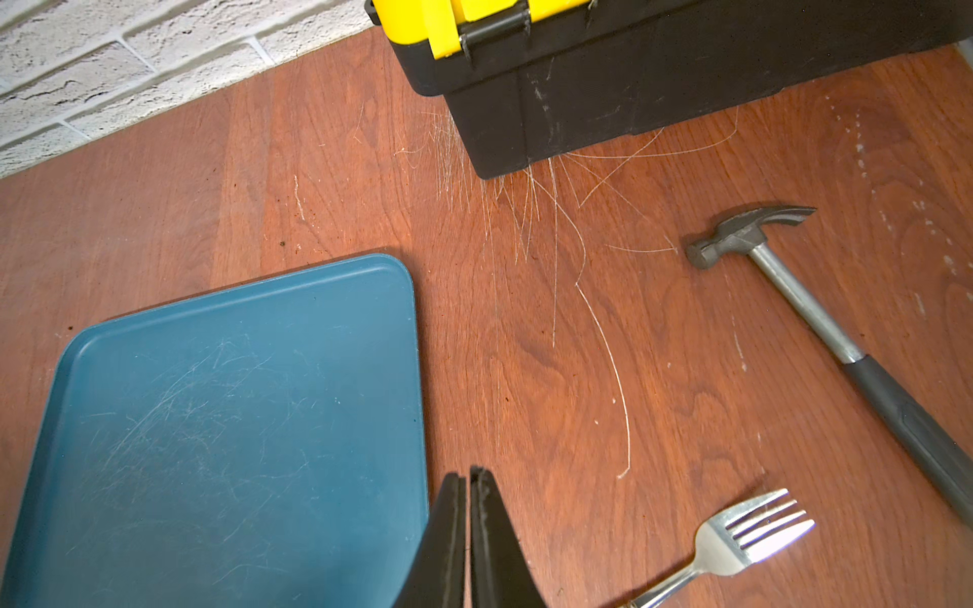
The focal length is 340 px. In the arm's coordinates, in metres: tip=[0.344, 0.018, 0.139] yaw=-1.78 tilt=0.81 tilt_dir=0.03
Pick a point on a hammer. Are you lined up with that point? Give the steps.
Hammer: pixel (873, 381)
Where the gripper would land, going straight down: (473, 492)
Offset right in the image: about 0.178 m
Offset up in the image: about 0.037 m
Image right, in the arm's axes = (cos(yaw), sin(yaw)) = (cos(-1.78), sin(-1.78)) = (-0.208, -0.978)
Image up, in the arm's axes = (-sin(yaw), cos(yaw)) = (0.978, -0.208)
Move = offset right * image right + offset up * image up = 0.178 * (-0.208, -0.978) + 0.037 * (0.978, -0.208) = (-0.001, -0.182) m
Goal = tip + move = (0.344, 0.018) + (-0.001, -0.182) = (0.343, -0.164) m
Length of the move = sqrt((-0.001)^2 + (-0.182)^2) = 0.182 m
Lined up (within 0.02 m)? 0.182 >= 0.02, so no
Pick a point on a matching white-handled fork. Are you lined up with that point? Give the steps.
Matching white-handled fork: pixel (741, 535)
Where the gripper would land, going straight down: (473, 492)
Offset right in the image: about 0.111 m
Offset up in the image: about -0.034 m
Image right, in the arm's axes = (cos(yaw), sin(yaw)) = (cos(-1.78), sin(-1.78)) = (-0.208, -0.978)
Image up, in the arm's axes = (-sin(yaw), cos(yaw)) = (0.978, -0.208)
Move = offset right * image right + offset up * image up = 0.111 * (-0.208, -0.978) + (-0.034) * (0.978, -0.208) = (-0.056, -0.101) m
Goal = tip + move = (0.344, 0.018) + (-0.056, -0.101) = (0.288, -0.083) m
Length of the move = sqrt((-0.056)^2 + (-0.101)^2) = 0.115 m
Lined up (within 0.02 m)? 0.115 >= 0.02, so no
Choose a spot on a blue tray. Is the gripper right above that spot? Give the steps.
Blue tray: pixel (228, 480)
Where the gripper would land, going straight down: (473, 492)
Offset right in the image: about -0.226 m
Offset up in the image: about -0.027 m, ignoring height (the point only appears above the landing spot because of the viewpoint)
Image right, in the arm's axes = (cos(yaw), sin(yaw)) = (cos(-1.78), sin(-1.78)) = (-0.208, -0.978)
Image up, in the arm's axes = (-sin(yaw), cos(yaw)) = (0.978, -0.208)
Move = offset right * image right + offset up * image up = -0.226 * (-0.208, -0.978) + (-0.027) * (0.978, -0.208) = (0.021, 0.227) m
Goal = tip + move = (0.344, 0.018) + (0.021, 0.227) = (0.365, 0.245) m
Length of the move = sqrt(0.021^2 + 0.227^2) = 0.228 m
Lined up (within 0.02 m)? 0.228 >= 0.02, so no
